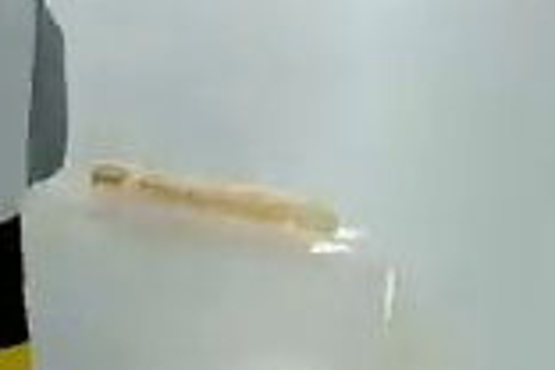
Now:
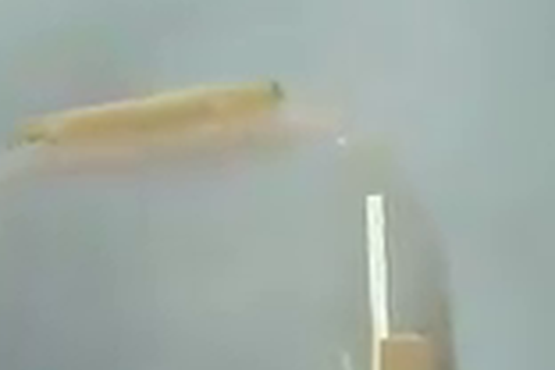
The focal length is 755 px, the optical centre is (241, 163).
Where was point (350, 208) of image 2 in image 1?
[328, 319]
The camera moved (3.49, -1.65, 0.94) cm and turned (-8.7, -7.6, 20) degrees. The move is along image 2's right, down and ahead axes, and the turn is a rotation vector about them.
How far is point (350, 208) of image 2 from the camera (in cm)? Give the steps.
In image 1: (328, 319)
Lens distortion: small
Without the rotation = (328, 319) rotated by (8.7, 7.6, -20) degrees = (457, 150)
Disparity in x = 457 - 350 = 107 px
Pixels from centre = 457 - 241 = 216 px
Depth = (focal length * move right - pixels from centre * move ahead) / disparity = (755 * 3.49 - 216 * 0.94) / 107 = (2634.95 - 203.04) / 107 = 2431.91 / 107 = 22.7 cm
